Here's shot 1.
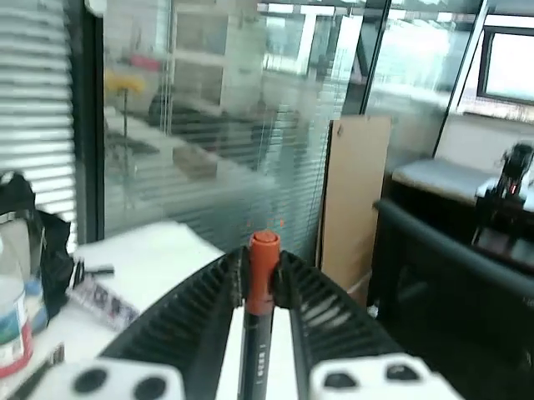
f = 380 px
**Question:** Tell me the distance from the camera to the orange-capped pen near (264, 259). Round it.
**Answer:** I'd say 5 in.

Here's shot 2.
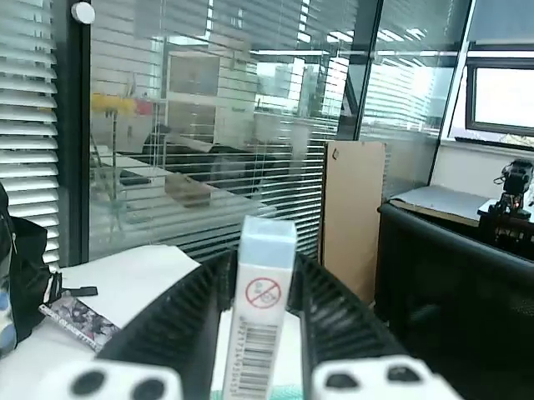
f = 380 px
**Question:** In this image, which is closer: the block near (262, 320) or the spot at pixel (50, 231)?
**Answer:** The block near (262, 320) is nearer the lens.

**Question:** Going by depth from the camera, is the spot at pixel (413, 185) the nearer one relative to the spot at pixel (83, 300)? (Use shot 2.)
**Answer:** No.

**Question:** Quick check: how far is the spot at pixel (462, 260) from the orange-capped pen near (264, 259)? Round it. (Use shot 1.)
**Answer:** About 20 in.

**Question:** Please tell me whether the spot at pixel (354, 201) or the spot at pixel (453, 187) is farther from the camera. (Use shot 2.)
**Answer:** the spot at pixel (453, 187)

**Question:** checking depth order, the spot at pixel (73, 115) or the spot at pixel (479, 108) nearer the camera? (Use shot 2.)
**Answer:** the spot at pixel (73, 115)

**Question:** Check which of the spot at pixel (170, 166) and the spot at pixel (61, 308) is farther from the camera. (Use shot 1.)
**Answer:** the spot at pixel (170, 166)

